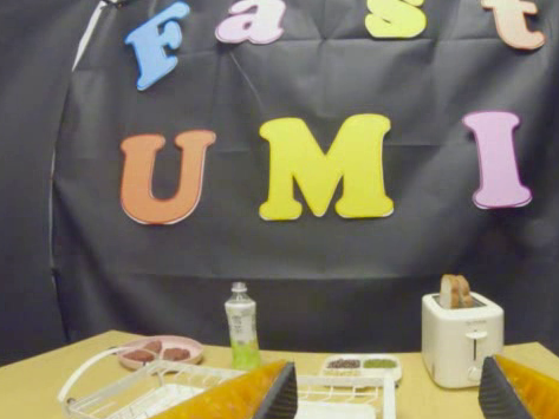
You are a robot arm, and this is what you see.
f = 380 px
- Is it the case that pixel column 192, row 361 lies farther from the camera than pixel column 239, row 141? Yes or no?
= no
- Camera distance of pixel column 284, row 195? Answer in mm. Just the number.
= 997
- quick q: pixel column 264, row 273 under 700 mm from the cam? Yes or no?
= no
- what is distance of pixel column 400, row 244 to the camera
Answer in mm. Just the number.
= 911
